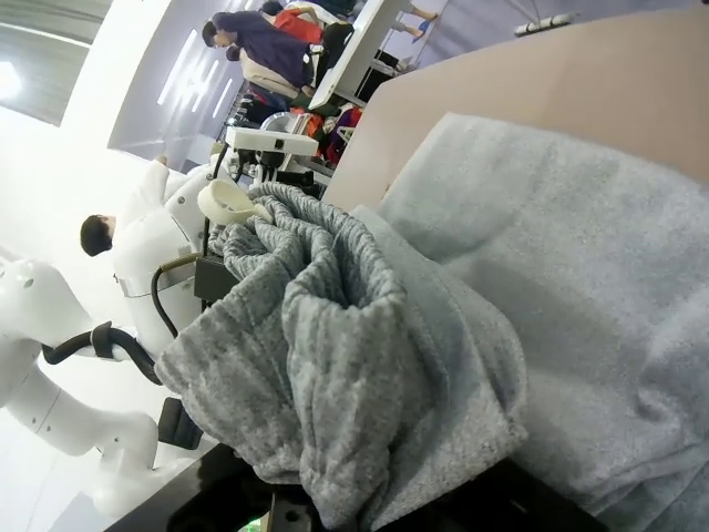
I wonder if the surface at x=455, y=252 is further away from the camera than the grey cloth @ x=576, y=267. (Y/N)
Y

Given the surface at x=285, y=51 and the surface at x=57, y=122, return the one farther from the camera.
surface at x=57, y=122

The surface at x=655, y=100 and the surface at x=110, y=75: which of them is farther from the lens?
surface at x=110, y=75

